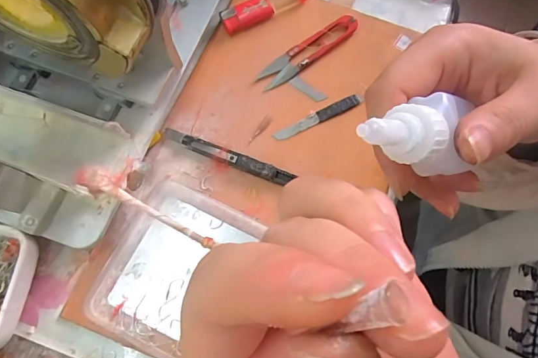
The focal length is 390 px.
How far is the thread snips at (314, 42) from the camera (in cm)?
33.9
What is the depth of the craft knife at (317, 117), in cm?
32.5
